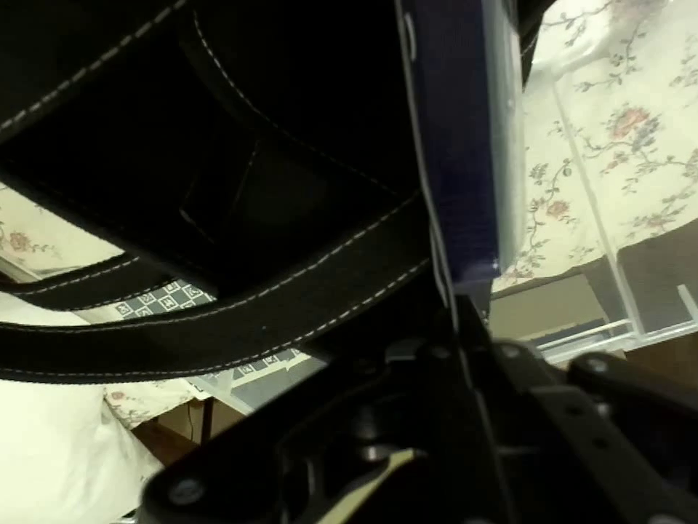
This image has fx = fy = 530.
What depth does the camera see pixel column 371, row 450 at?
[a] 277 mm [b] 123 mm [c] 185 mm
[b] 123 mm

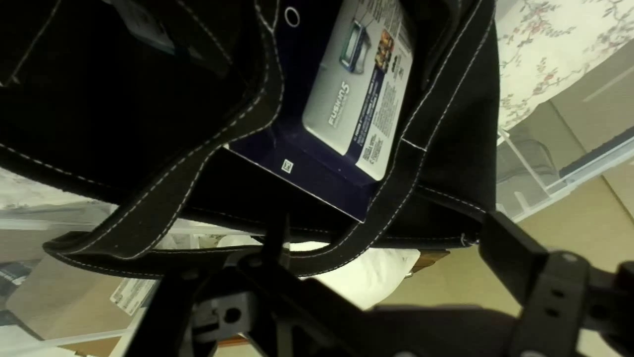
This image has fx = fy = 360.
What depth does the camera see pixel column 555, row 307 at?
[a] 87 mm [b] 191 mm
[a] 87 mm

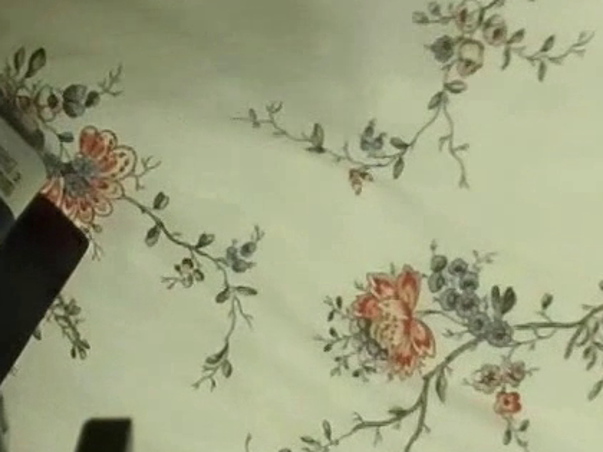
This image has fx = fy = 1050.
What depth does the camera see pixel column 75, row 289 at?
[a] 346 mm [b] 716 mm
[a] 346 mm

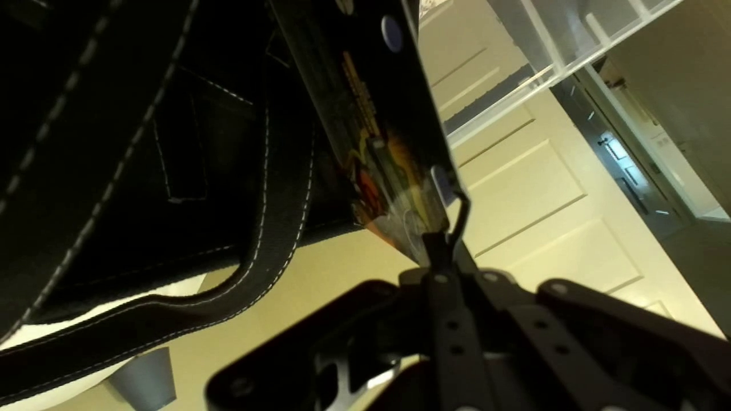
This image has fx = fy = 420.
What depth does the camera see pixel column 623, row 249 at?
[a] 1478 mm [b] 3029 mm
[a] 1478 mm

